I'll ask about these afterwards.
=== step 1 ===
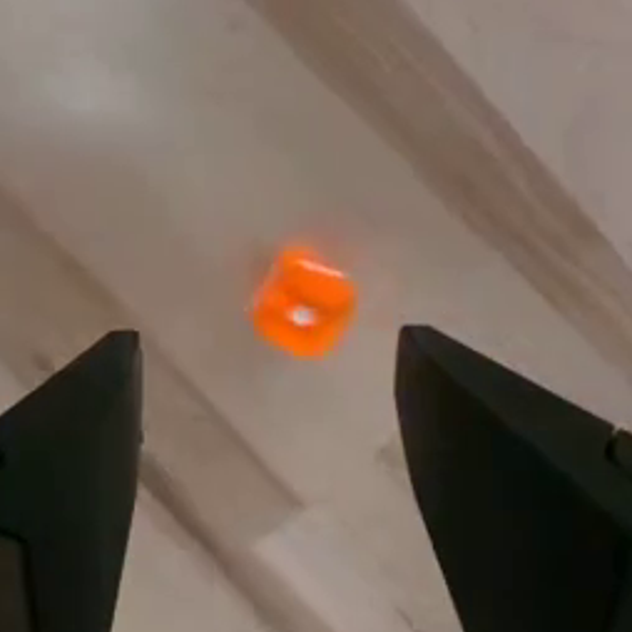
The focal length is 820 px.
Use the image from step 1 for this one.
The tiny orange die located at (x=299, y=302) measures 1.8 cm across.
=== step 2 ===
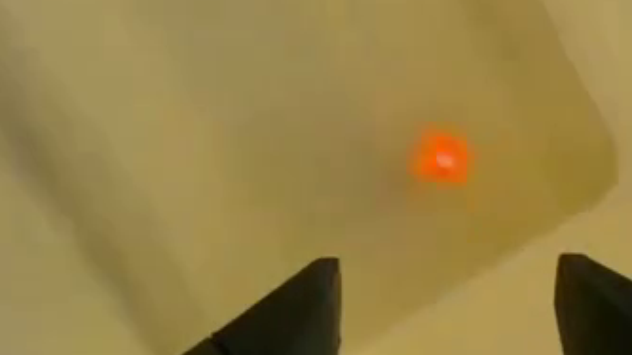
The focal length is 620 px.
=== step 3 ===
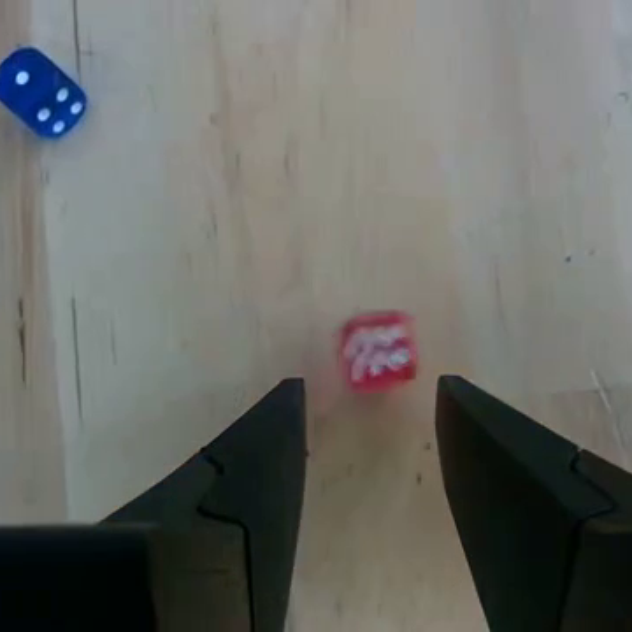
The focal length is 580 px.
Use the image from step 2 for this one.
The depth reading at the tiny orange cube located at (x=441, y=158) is 21.3 cm.
